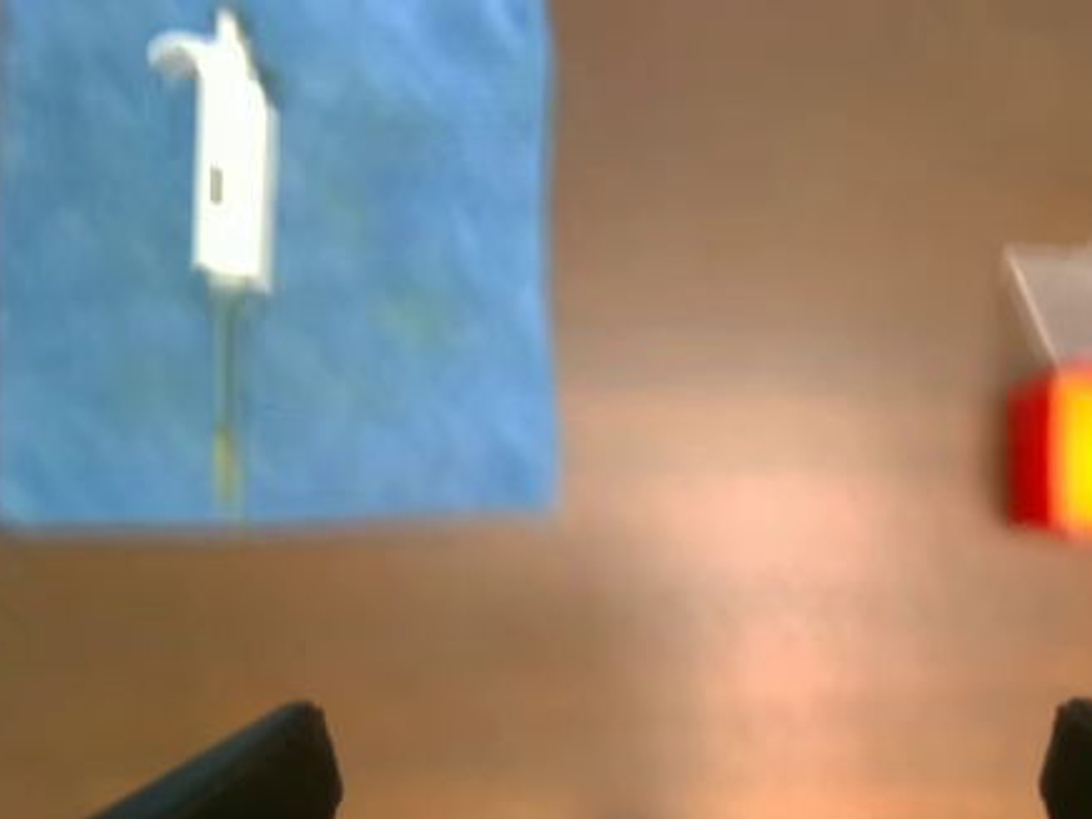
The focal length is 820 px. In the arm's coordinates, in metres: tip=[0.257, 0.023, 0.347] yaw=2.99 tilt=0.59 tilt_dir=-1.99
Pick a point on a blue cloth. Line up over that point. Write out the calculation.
Blue cloth: at (386, 299)
Spot straight below the gripper: (598, 581)
Gap right in the image ≈ -0.123 m
Gap up in the image ≈ 0.153 m
Image right, in the arm's axes = (cos(yaw), sin(yaw)) = (cos(2.99), sin(2.99)) = (-0.989, 0.151)
Image up, in the arm's axes = (-sin(yaw), cos(yaw)) = (-0.151, -0.989)
Move = gap right × image right + gap up × image up = -0.123 × (-0.989, 0.151) + 0.153 × (-0.151, -0.989) = (0.099, -0.170) m
Target = tip + move = (0.257, 0.023) + (0.099, -0.170) = (0.356, -0.147) m
Length of the move = √(0.099² + (-0.170)²) = 0.197 m
Lined up before the move (within 0.02 m)? 0.197 ≥ 0.02, so no
